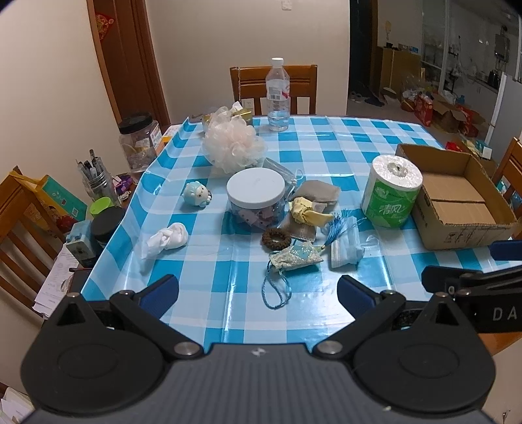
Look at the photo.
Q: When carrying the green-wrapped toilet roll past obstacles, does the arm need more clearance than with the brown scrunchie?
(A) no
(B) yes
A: (B)
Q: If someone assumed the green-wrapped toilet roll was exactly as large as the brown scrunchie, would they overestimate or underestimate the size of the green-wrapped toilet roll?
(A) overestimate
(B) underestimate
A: (B)
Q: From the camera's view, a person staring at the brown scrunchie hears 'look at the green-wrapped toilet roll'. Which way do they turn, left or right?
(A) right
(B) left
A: (A)
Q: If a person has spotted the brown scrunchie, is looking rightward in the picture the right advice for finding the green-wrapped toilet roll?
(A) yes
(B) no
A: (A)
